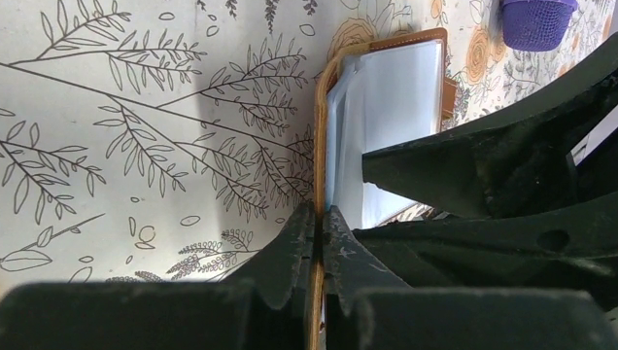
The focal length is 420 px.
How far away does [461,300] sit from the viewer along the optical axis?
0.108ft

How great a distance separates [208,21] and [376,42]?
0.093 meters

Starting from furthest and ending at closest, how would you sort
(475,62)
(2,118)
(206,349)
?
(475,62), (2,118), (206,349)

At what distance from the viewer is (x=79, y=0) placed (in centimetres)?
11.1

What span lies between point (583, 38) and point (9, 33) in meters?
0.611

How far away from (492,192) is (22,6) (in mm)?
181

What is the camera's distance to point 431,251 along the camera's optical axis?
14.4 cm

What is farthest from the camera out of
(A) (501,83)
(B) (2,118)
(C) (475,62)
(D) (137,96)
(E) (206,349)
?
(A) (501,83)

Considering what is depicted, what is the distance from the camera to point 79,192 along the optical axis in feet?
0.410

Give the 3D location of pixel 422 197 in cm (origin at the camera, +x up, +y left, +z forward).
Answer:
(-1.1, -5.5, 20.0)

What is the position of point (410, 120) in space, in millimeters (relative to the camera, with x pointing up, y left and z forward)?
(30, -56, 226)

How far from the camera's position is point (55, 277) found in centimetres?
12.7

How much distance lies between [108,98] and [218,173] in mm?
49

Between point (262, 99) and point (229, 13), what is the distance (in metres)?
0.035

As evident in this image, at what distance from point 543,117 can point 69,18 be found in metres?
0.164

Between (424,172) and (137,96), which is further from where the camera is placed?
(424,172)

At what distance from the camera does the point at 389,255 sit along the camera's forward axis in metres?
0.154

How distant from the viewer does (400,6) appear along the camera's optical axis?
214mm

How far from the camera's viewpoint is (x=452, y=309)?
0.032 meters

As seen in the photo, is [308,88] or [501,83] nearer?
[308,88]

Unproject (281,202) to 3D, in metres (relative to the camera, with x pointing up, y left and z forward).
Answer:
(-0.012, 0.012, 0.189)

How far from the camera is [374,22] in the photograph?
20.3 cm

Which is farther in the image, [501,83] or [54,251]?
[501,83]
